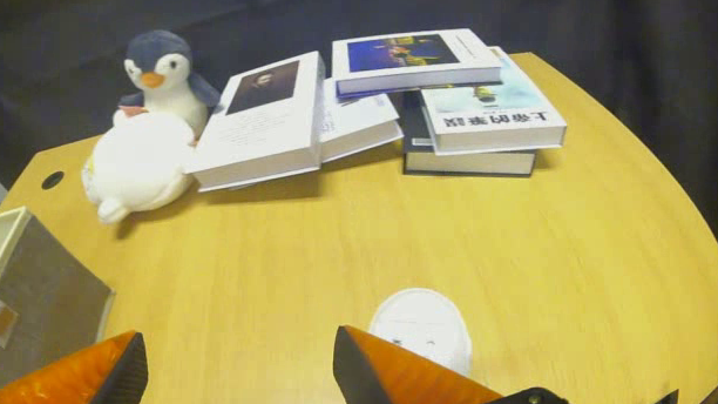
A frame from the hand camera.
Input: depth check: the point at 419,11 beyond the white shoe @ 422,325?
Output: yes
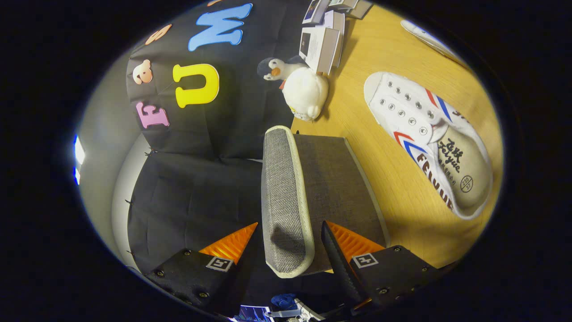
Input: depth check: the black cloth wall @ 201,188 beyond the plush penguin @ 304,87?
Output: yes
